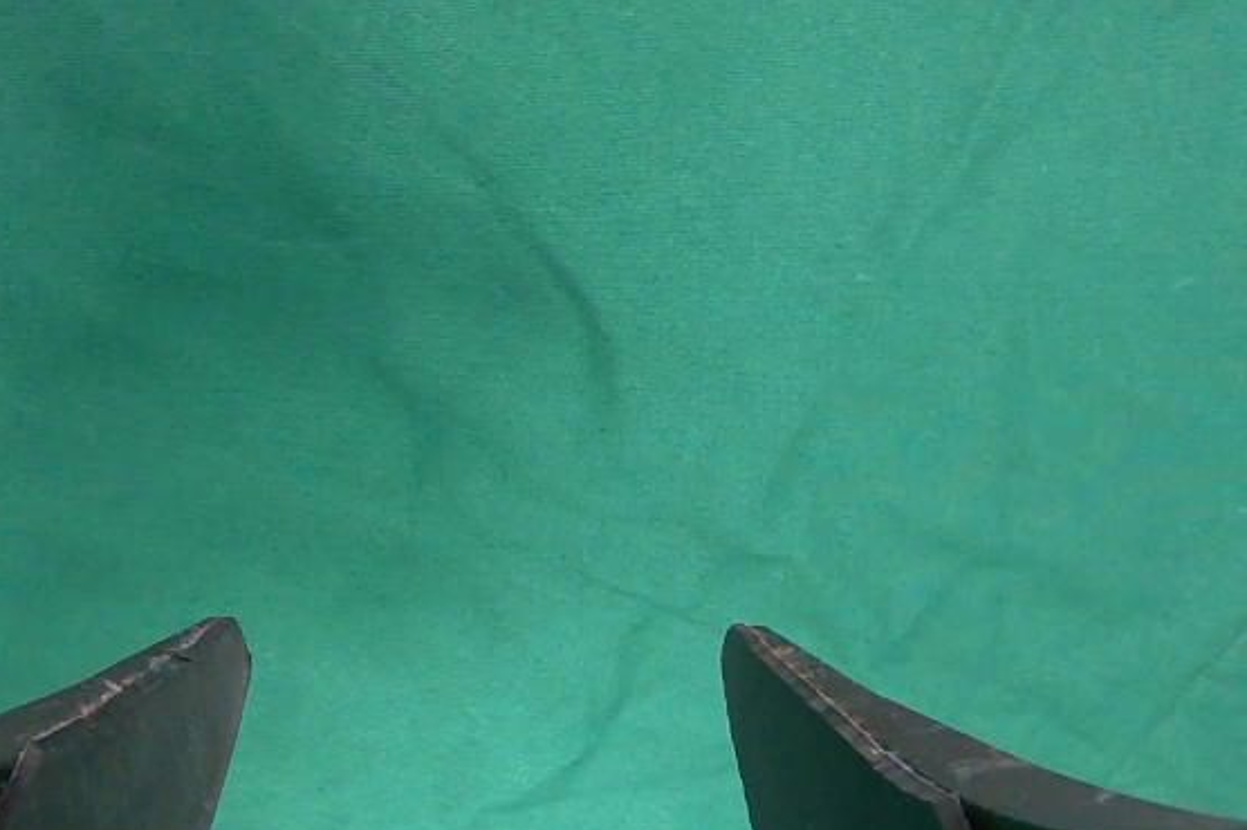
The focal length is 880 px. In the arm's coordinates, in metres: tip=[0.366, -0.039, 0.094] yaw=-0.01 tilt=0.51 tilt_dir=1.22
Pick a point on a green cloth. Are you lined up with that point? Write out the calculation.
Green cloth: pixel (492, 351)
Where the gripper would land: (435, 488)
Offset right in the picture ≈ 0.014 m
Offset up in the picture ≈ 0.034 m
Picture right, in the arm's axes = (cos(yaw), sin(yaw)) = (cos(-0.01), sin(-0.01)) = (1.000, -0.010)
Picture up, in the arm's axes = (-sin(yaw), cos(yaw)) = (0.010, 1.000)
Move = offset right · picture right + offset up · picture up = 0.014 · (1.000, -0.010) + 0.034 · (0.010, 1.000) = (0.014, 0.034) m
Target = tip + move = (0.366, -0.039) + (0.014, 0.034) = (0.380, -0.005) m
Length of the move = √(0.014² + 0.034²) = 0.037 m
Lined up (within 0.02 m)? 0.037 ≥ 0.02, so no
